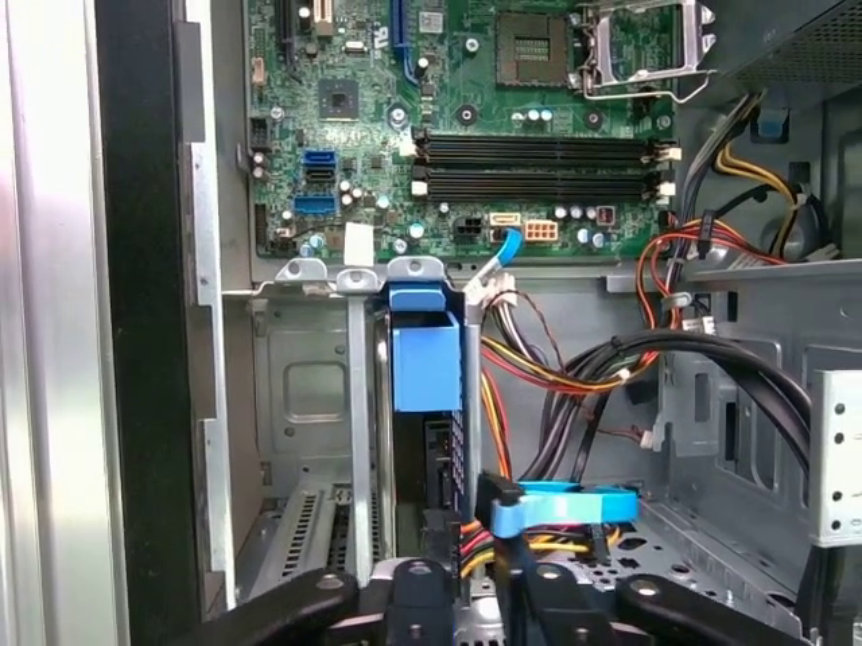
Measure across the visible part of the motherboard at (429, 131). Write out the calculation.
True size ≈ 25.0 cm
Edge pixels: (249, 131), (672, 131)
Size in the image = 672 - 249 = 423 px
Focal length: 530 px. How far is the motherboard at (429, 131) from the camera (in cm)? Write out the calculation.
Depth = focal length · true size / size in the image = 530 · 25.0 / 423 = 31.3 cm
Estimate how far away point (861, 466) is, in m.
0.183
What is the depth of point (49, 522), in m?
0.314
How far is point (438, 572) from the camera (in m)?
0.112
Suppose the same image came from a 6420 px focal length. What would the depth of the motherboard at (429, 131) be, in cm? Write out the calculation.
Depth = focal length · true size / size in the image = 6420 · 25.0 / 423 = 379.4 cm
